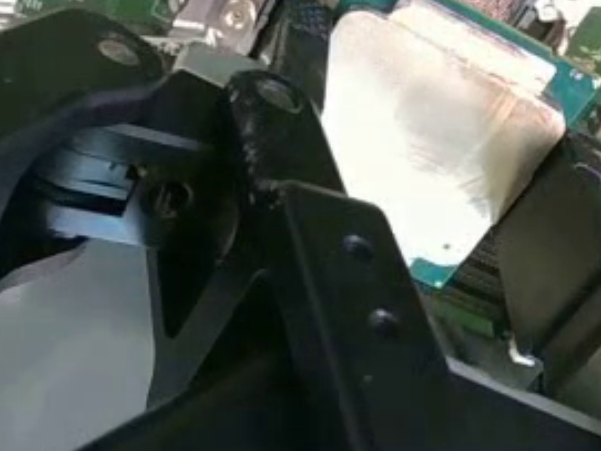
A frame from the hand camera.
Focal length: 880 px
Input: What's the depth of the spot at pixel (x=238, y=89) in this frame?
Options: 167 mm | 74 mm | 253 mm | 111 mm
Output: 111 mm
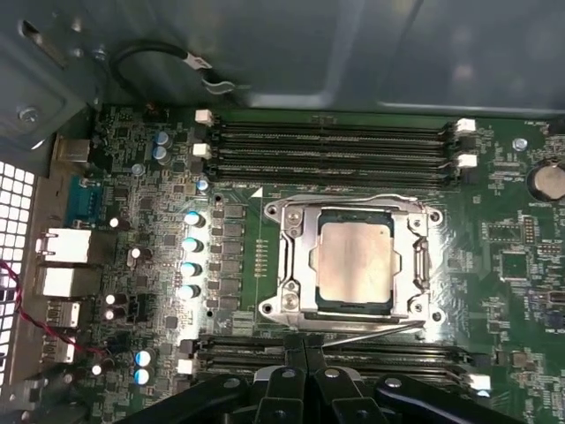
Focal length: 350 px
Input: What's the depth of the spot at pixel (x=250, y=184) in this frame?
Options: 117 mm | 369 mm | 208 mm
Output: 208 mm
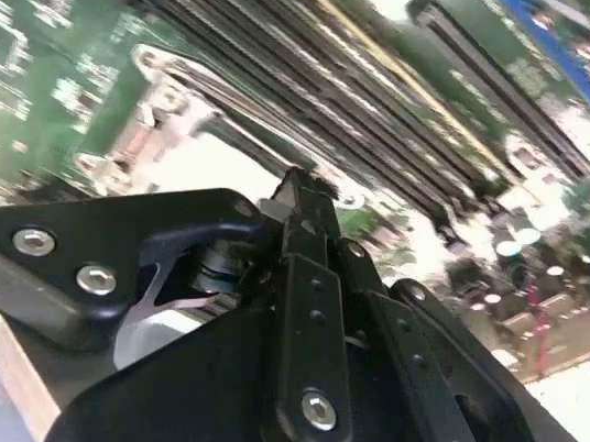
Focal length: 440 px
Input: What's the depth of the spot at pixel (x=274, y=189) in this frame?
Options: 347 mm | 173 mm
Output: 173 mm
